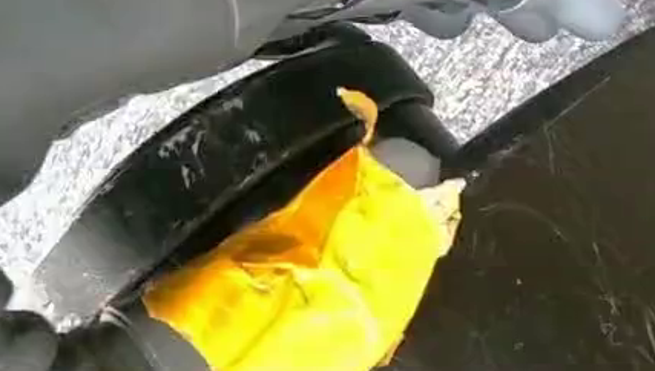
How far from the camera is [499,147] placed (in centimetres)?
14.2

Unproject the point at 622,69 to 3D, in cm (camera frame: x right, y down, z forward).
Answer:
(7.5, -3.0, 16.0)

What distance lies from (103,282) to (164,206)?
1.9 centimetres

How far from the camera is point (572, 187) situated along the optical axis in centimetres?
14.1

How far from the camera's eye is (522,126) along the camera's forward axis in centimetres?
14.6

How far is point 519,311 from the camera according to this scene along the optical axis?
12.8cm

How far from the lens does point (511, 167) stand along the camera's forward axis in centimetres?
14.1

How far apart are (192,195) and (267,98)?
25 millimetres

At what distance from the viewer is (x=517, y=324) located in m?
0.127

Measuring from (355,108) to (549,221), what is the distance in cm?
4.8

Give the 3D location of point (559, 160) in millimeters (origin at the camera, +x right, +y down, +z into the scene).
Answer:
(52, -6, 144)

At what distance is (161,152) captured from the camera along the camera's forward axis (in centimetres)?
13.9

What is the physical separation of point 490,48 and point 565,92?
1.539 feet

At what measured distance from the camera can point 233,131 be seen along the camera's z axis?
138 mm

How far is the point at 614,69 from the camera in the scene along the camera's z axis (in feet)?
0.522

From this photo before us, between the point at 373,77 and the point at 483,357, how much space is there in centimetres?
6.6

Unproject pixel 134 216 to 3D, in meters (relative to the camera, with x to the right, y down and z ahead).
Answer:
(-0.036, 0.006, 0.137)

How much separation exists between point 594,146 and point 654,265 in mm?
31
